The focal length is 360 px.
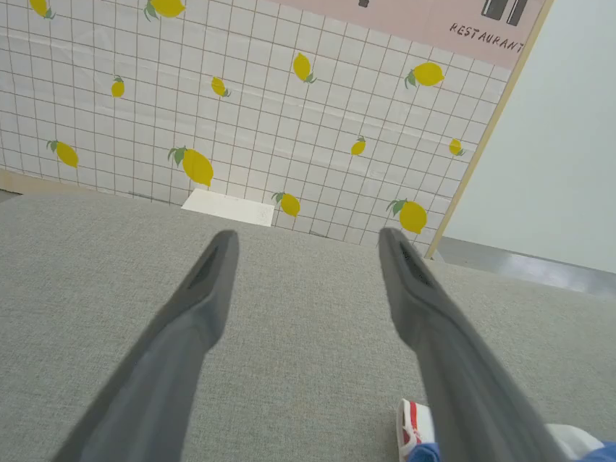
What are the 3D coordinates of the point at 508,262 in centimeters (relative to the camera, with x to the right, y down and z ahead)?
(69.0, 10.7, 124.4)

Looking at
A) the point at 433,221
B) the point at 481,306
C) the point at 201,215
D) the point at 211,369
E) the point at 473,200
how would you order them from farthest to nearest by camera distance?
the point at 473,200 → the point at 433,221 → the point at 201,215 → the point at 481,306 → the point at 211,369

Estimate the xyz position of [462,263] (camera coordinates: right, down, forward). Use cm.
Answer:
(50.8, 10.4, 118.6)

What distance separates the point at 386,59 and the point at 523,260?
908 millimetres

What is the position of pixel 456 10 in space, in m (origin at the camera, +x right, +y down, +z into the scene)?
(0.317, -0.473, 0.737)

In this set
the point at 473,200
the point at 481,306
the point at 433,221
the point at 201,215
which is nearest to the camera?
the point at 481,306

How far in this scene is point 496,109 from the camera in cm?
83.8

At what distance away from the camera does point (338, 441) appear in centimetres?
22.7

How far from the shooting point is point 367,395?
261mm

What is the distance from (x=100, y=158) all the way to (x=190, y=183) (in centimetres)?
24.4

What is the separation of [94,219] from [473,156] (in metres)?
0.850

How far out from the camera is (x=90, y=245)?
336mm

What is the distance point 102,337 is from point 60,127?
0.849 m

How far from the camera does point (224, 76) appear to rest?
796 mm

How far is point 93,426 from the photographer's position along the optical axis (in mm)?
57

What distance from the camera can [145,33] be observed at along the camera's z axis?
0.747 metres

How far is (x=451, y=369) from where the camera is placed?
7.0 centimetres

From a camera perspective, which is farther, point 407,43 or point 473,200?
point 473,200

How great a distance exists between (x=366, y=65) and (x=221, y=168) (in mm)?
436

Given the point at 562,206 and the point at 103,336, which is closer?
the point at 103,336

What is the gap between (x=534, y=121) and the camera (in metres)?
1.039

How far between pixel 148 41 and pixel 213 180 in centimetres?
35.6

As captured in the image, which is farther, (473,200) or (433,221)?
(473,200)
